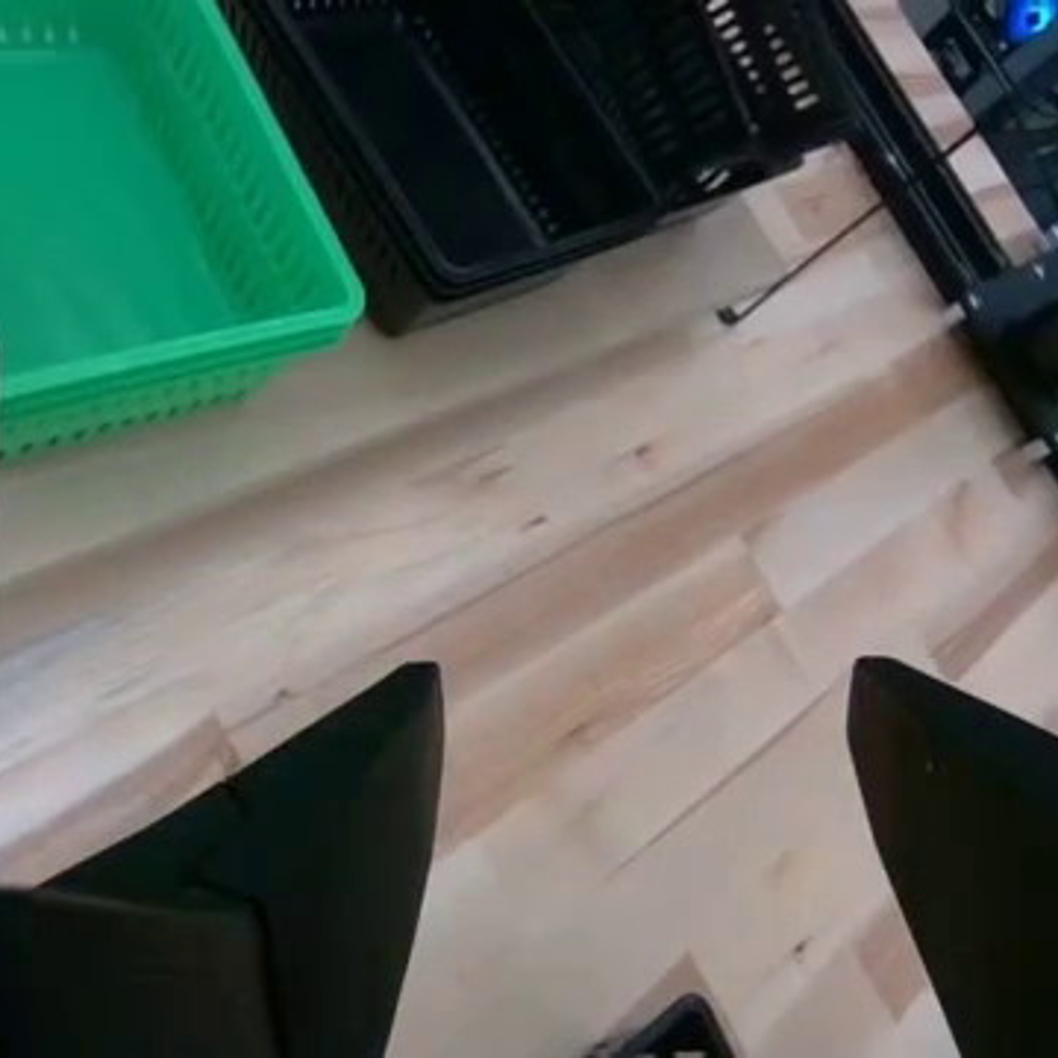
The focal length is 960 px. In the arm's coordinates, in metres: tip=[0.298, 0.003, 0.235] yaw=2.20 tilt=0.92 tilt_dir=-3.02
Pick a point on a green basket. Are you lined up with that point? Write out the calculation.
Green basket: pixel (69, 113)
Going straight down, the gripper lands at: (173, 870)
Gap right in the picture ≈ -0.081 m
Gap up in the picture ≈ 0.226 m
Picture right, in the arm's axes = (cos(yaw), sin(yaw)) = (cos(2.20), sin(2.20)) = (-0.589, 0.808)
Picture up, in the arm's axes = (-sin(yaw), cos(yaw)) = (-0.808, -0.589)
Move = gap right × picture right + gap up × picture up = -0.081 × (-0.589, 0.808) + 0.226 × (-0.808, -0.589) = (-0.135, -0.199) m
New position = tip + move = (0.298, 0.003) + (-0.135, -0.199) = (0.163, -0.196) m
Distance to move = √((-0.135)² + (-0.199)²) = 0.240 m
Lined up (within 0.02 m)? 0.240 ≥ 0.02, so no
